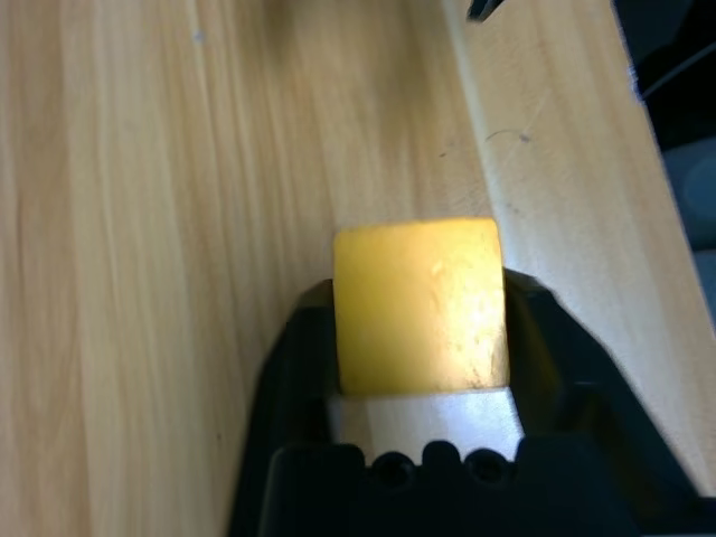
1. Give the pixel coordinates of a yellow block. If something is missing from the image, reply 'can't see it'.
(418, 305)
